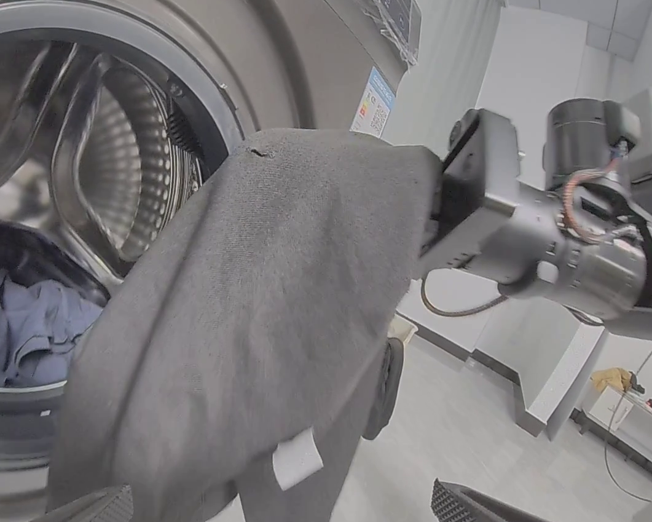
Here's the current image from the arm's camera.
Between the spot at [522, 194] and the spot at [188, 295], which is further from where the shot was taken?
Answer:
The spot at [522, 194]
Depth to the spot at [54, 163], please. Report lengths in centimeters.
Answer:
Roughly 32 cm
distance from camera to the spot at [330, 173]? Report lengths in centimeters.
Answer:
Roughly 14 cm
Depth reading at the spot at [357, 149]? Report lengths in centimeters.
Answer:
Roughly 15 cm
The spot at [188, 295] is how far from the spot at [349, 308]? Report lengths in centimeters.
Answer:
Roughly 7 cm
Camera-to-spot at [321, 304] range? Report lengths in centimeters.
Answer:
Roughly 13 cm
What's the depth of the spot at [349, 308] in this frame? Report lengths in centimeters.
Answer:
Roughly 13 cm
